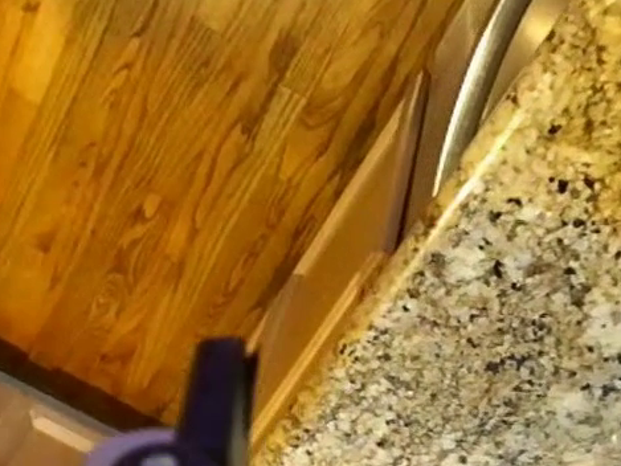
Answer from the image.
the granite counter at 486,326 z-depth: 0.71 meters
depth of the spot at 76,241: 1.89 meters
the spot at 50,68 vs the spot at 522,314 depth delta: 1.02 meters
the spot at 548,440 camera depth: 0.75 meters
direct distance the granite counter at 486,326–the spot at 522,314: 0.03 meters
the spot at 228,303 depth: 1.89 meters
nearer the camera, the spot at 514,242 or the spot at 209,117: the spot at 514,242
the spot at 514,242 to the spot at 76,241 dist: 1.35 meters
